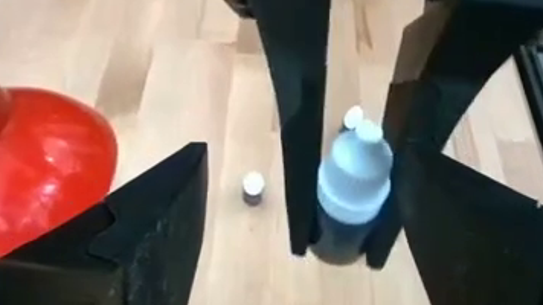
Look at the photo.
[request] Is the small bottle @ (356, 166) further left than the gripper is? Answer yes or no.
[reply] No
